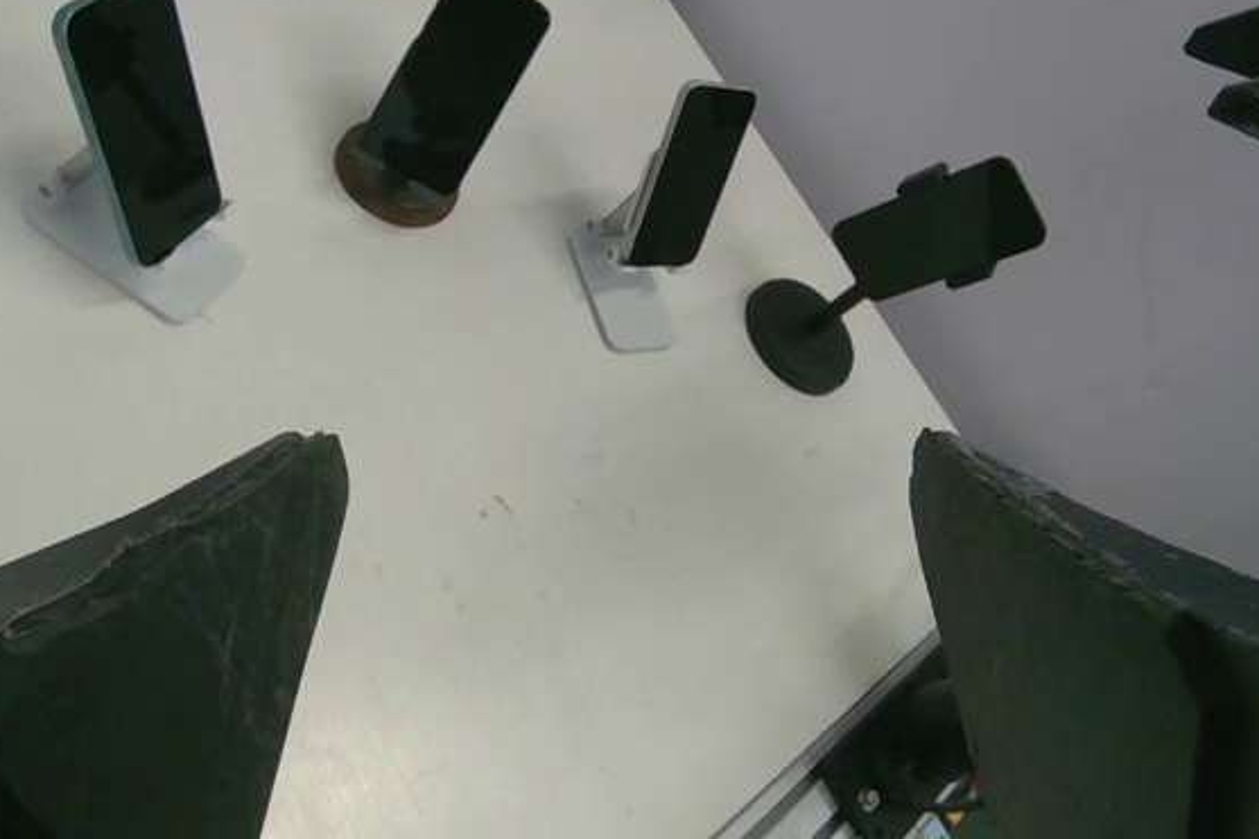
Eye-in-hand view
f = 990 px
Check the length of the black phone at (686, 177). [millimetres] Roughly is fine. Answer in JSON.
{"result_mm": 139}
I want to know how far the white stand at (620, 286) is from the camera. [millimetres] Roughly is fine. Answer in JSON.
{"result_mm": 770}
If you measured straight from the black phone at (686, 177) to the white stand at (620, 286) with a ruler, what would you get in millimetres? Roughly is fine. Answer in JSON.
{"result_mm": 109}
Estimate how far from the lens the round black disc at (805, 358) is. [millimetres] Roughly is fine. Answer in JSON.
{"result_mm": 841}
